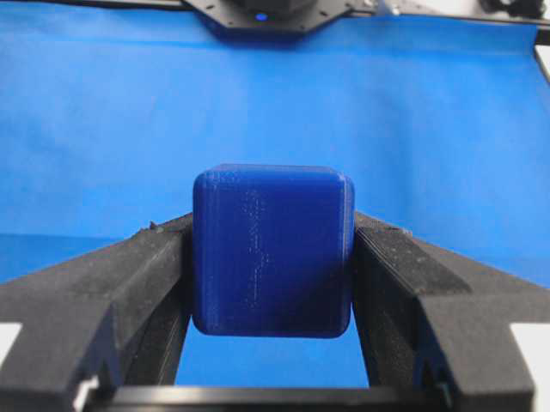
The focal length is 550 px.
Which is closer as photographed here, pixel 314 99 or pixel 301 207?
pixel 301 207

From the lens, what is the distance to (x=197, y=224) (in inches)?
5.11

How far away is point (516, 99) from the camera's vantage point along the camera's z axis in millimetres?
568

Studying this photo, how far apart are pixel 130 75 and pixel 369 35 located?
266mm

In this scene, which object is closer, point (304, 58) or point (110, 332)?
point (110, 332)

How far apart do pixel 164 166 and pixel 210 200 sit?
362 millimetres

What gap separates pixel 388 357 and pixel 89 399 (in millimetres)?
68

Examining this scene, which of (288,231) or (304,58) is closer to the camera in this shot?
(288,231)

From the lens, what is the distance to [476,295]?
3.62 inches

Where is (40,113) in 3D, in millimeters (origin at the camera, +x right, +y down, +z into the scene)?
(-212, -84, 515)

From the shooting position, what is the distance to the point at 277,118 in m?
0.528

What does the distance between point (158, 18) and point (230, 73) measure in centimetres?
12.4

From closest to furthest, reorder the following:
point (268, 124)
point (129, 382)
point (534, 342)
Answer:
point (534, 342), point (129, 382), point (268, 124)

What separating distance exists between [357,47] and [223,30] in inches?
5.90

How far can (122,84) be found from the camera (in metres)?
0.547

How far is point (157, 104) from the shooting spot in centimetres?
53.1

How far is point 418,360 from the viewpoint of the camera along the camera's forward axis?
0.304 feet

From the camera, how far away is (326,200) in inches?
5.01

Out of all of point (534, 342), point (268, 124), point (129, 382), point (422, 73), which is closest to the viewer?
point (534, 342)

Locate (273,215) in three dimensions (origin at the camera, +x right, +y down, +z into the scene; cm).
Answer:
(0.2, 0.3, 12.8)

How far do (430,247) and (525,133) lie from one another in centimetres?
47.6

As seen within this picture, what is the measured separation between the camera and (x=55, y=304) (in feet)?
0.304

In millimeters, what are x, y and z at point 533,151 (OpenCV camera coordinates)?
(256, -49, 520)
